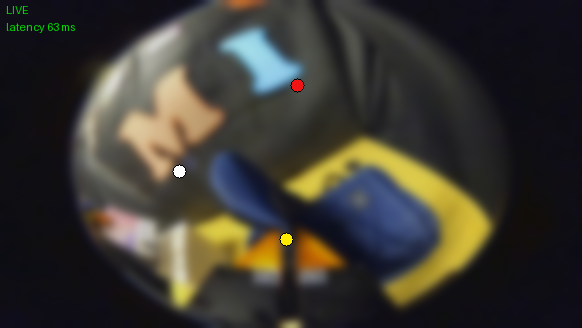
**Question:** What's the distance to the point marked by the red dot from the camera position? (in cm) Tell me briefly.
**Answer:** Around 39.4 centimeters.

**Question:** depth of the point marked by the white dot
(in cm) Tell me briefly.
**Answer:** 41.8 centimeters, roughly.

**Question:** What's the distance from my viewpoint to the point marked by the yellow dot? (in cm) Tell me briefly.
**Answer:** 10.6 centimeters or so.

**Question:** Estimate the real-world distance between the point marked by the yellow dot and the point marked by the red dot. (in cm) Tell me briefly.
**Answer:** About 46.4 centimeters, straight-line.

